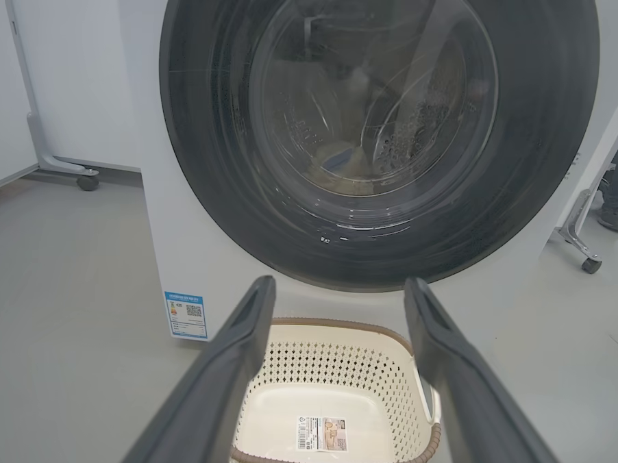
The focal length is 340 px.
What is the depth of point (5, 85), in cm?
90.7
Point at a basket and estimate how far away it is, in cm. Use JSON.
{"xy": [338, 328], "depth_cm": 55.3}
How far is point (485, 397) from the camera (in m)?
0.06
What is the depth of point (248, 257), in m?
0.51
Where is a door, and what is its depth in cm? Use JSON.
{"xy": [538, 137], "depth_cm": 36.6}
